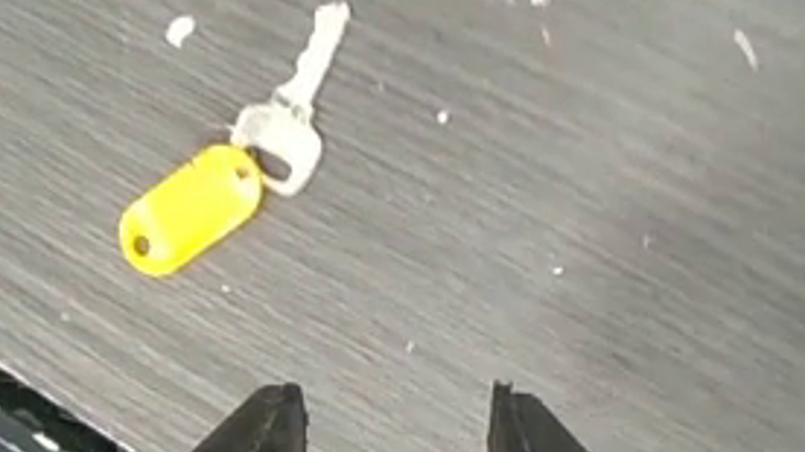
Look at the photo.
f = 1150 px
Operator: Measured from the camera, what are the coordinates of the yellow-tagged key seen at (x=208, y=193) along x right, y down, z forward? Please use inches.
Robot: (-2.1, -0.9, 12.2)
